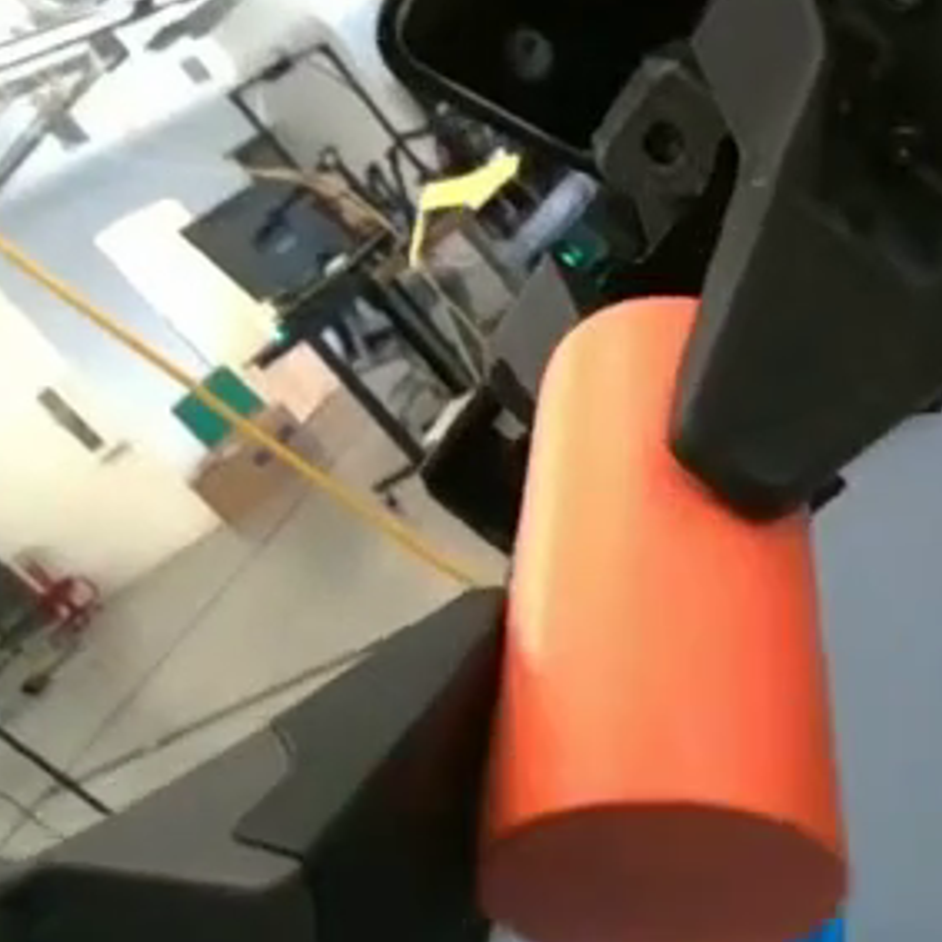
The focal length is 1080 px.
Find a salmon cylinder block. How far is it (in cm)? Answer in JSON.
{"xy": [657, 620], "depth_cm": 9.1}
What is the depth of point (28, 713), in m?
5.137
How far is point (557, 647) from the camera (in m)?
0.092
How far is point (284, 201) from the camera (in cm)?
473.2
